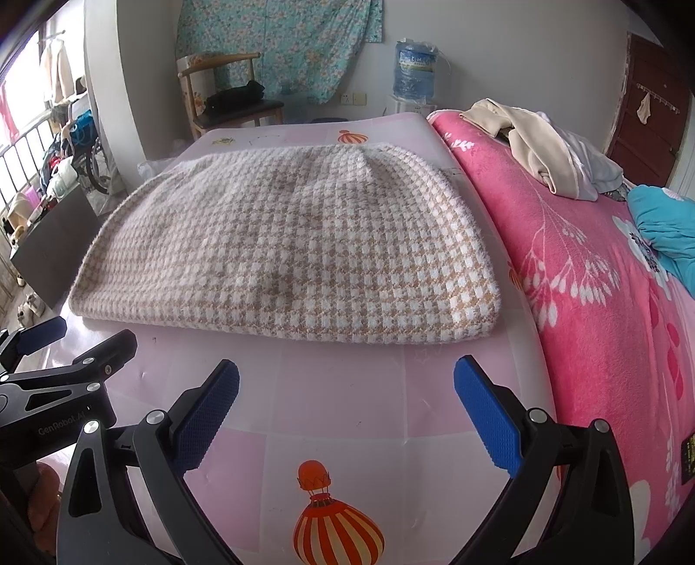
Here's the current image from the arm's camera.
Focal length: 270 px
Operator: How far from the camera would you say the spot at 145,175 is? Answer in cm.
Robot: 108.2 centimetres.
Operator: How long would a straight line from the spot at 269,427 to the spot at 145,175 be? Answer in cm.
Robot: 156.9 centimetres.
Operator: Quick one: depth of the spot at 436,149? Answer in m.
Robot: 0.396 metres.
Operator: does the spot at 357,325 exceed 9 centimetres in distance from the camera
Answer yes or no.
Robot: Yes.
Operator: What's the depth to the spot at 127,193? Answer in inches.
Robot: 47.9 inches.
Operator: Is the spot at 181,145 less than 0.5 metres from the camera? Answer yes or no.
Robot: No.
